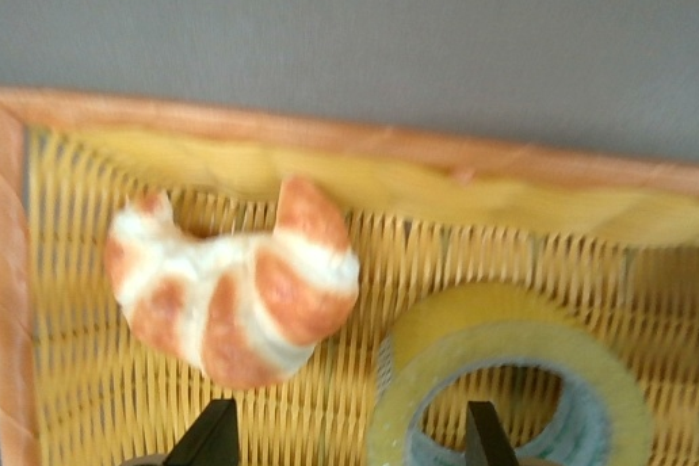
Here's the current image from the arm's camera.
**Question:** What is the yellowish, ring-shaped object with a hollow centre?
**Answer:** A roll of adhesive tape

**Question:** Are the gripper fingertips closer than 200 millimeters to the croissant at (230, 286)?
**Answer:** Yes

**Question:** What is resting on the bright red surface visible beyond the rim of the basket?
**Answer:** The surface visible beyond the rim of the basket is grey rather than bright red, and nothing can be seen resting on it.

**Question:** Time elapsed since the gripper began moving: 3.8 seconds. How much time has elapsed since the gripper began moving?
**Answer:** The time elapsed since the gripper began moving is 3.8 seconds.

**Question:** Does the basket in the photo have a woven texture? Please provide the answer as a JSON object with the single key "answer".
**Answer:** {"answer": "yes"}

